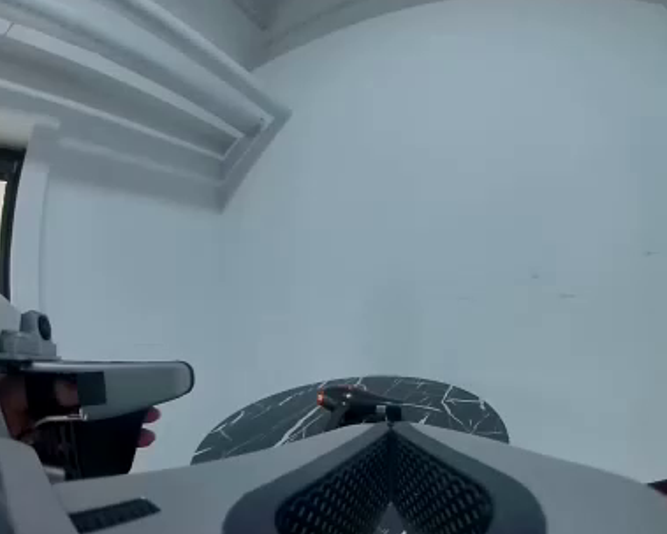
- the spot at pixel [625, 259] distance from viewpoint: 22 in.
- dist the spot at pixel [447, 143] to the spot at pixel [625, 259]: 31 in.
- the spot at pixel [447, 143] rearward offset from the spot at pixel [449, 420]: 15 in.
